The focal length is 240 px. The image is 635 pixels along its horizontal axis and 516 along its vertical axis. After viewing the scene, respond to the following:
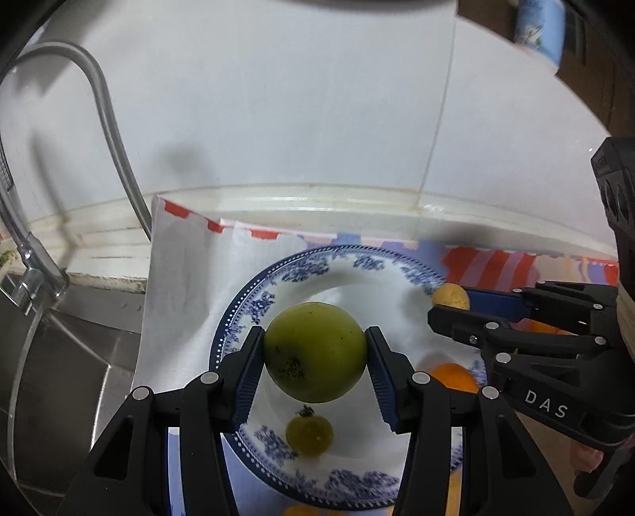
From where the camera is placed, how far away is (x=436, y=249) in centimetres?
24.6

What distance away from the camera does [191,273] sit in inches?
7.06

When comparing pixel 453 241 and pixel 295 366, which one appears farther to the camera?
pixel 453 241

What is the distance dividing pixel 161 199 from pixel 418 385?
0.18 metres

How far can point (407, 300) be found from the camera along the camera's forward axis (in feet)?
0.68

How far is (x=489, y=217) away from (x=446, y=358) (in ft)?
0.60

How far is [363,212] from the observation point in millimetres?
230

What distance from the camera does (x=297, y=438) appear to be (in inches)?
4.60

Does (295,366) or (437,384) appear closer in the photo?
(437,384)

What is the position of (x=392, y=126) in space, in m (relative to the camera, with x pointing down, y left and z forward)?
(-0.123, -0.067, 0.176)

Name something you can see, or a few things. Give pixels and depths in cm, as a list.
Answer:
- big green fruit (315, 351): 9.2 cm

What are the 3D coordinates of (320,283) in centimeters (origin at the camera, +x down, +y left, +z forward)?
(1.2, -0.5, 21.5)

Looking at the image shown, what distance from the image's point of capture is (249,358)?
0.292 ft

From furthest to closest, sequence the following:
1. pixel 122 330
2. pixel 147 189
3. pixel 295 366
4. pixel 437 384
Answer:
pixel 147 189, pixel 122 330, pixel 295 366, pixel 437 384

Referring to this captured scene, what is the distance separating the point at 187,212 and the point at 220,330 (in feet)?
0.31

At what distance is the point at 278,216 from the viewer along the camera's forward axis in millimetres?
234

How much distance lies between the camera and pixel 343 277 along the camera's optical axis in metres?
0.22

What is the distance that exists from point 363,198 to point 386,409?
0.20m
